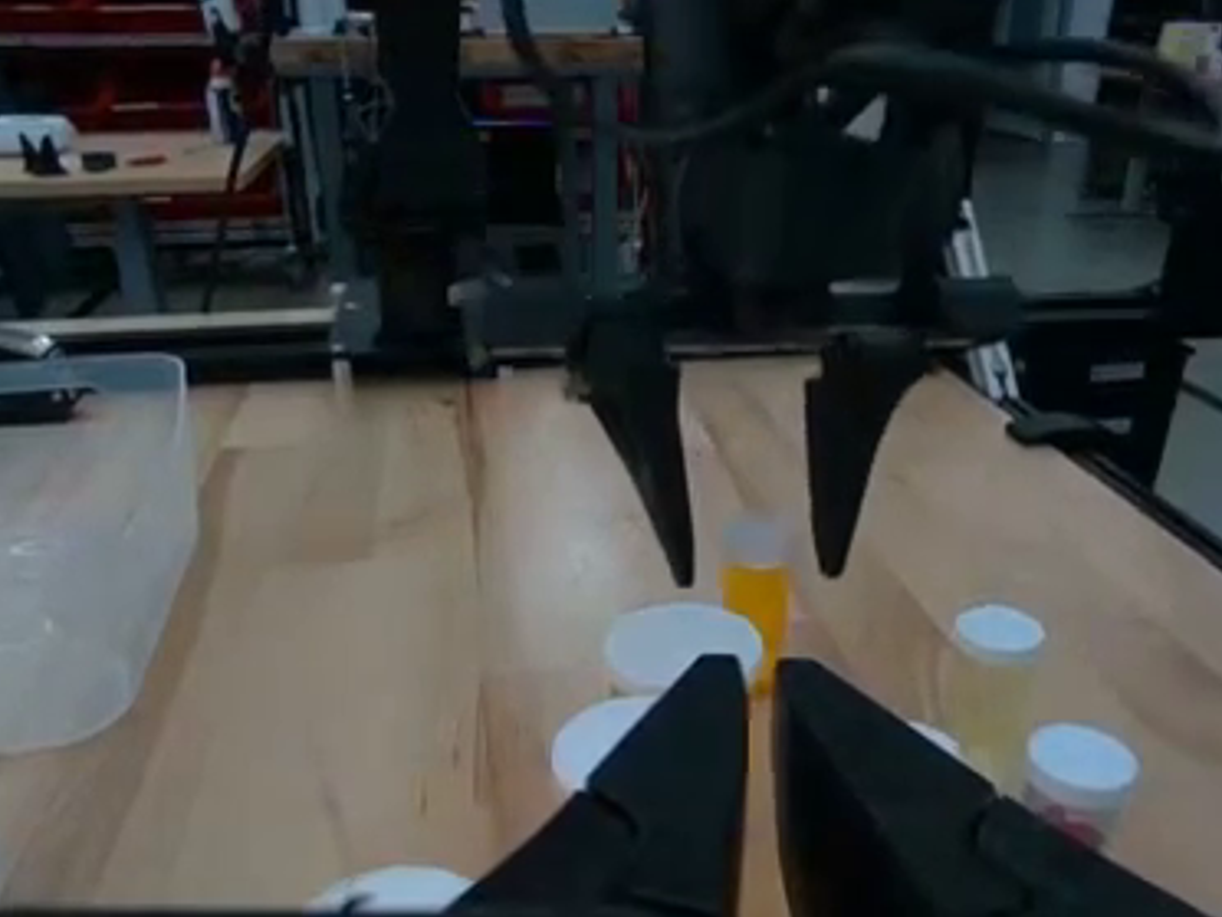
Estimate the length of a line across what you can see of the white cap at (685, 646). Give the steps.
Actual span ≈ 4.4 cm
Edges: (605, 654), (758, 639)
Span in pixels = √((758 - 605)² + (654 - 639)²) = 154 px
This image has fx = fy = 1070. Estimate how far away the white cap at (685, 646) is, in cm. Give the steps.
Depth = focal length × actual span / span in pixels = 1070 × 4.4 / 154 = 30.6 cm
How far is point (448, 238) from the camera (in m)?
0.690
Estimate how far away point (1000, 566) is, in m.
0.480
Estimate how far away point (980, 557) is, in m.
0.486
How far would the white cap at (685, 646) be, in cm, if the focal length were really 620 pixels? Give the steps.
Depth = focal length × actual span / span in pixels = 620 × 4.4 / 154 = 17.7 cm
